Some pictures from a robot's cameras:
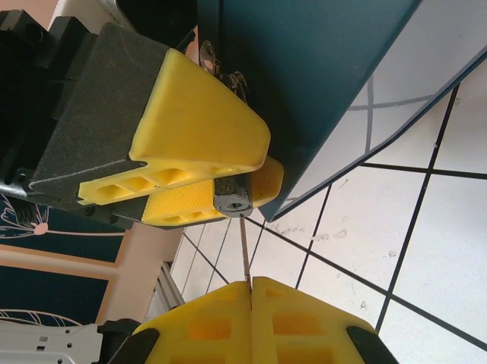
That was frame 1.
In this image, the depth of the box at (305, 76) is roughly 8.9 cm.
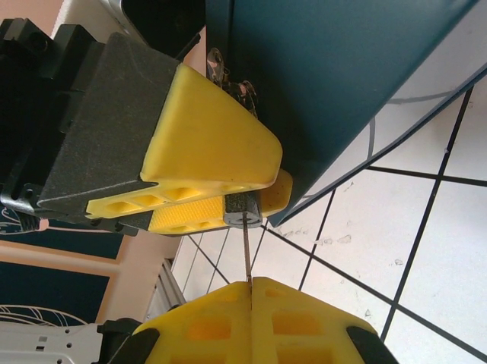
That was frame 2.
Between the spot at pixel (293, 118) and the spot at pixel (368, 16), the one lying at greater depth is the spot at pixel (293, 118).
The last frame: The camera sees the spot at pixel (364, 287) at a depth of 24.8 cm.
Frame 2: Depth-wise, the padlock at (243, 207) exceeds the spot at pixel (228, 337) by 3.7 cm.
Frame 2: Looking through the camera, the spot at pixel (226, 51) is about 10.9 cm away.
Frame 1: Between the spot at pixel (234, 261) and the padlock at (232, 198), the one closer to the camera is the padlock at (232, 198).
